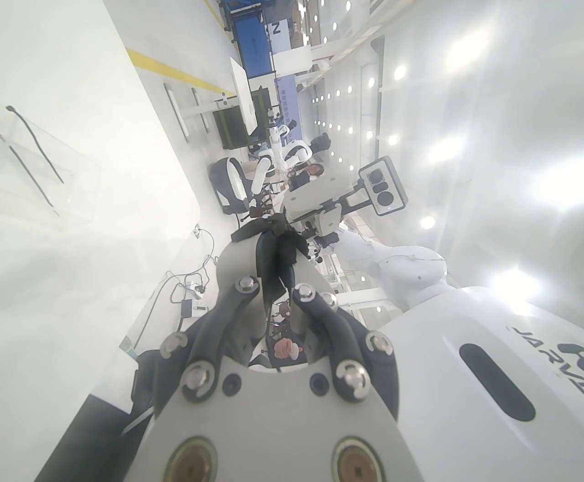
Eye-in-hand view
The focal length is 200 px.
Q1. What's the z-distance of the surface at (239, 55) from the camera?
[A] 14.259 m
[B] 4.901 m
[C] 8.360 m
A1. [B] 4.901 m

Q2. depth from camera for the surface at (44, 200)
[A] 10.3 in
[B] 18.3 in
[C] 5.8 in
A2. [A] 10.3 in

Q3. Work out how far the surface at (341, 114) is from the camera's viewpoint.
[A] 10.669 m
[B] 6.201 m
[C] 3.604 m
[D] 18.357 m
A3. [B] 6.201 m

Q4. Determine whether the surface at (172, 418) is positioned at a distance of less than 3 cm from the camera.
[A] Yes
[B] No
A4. [B] No

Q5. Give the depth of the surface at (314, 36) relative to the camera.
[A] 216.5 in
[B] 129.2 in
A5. [A] 216.5 in

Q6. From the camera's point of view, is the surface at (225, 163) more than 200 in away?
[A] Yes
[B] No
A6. [B] No

